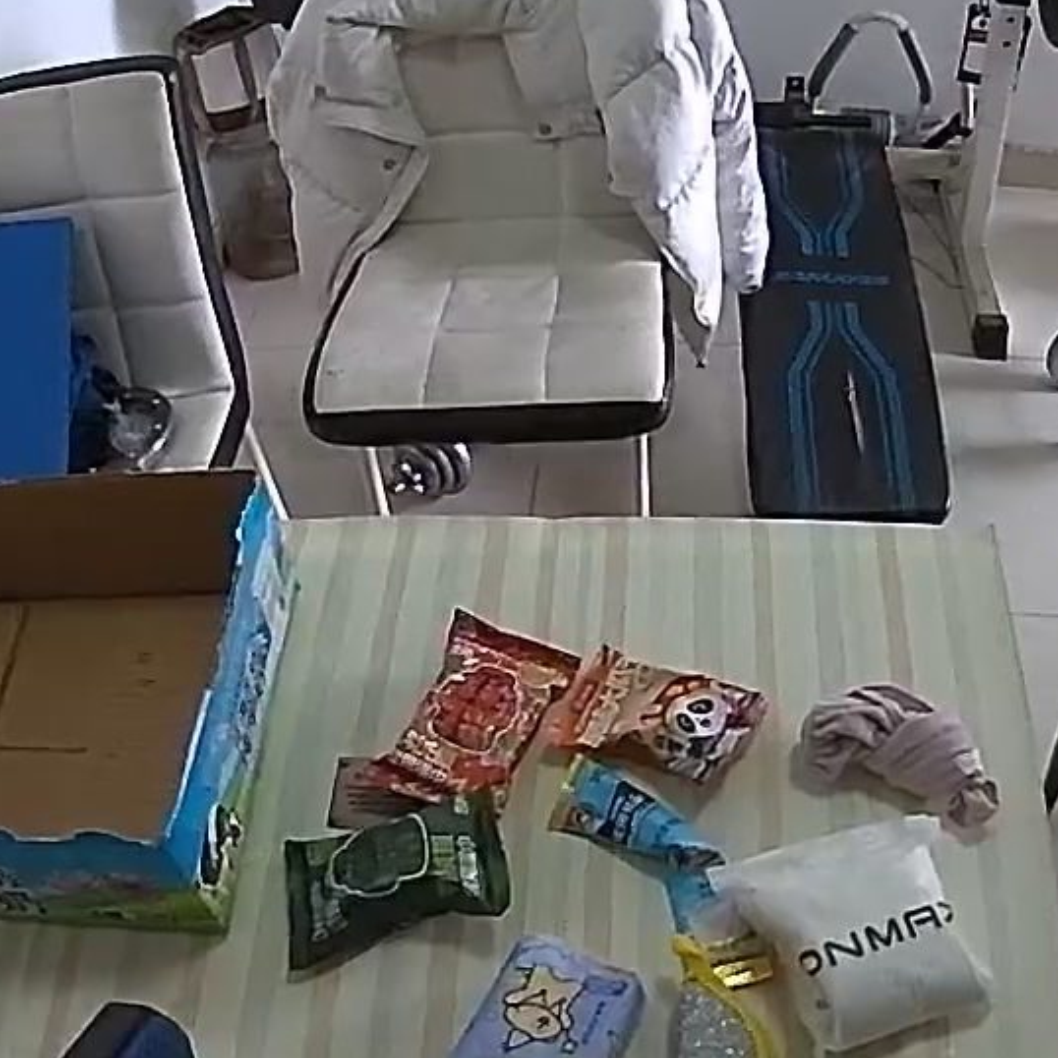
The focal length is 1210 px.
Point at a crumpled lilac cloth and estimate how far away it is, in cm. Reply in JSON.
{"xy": [899, 756], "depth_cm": 65.6}
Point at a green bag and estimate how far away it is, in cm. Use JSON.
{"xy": [398, 887], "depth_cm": 59.4}
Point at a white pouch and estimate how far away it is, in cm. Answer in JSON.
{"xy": [870, 956], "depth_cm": 56.7}
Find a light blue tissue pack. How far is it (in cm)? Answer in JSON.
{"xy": [545, 1035], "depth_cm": 56.5}
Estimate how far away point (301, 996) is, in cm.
57.9
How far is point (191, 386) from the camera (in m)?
1.267
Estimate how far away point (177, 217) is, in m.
1.128
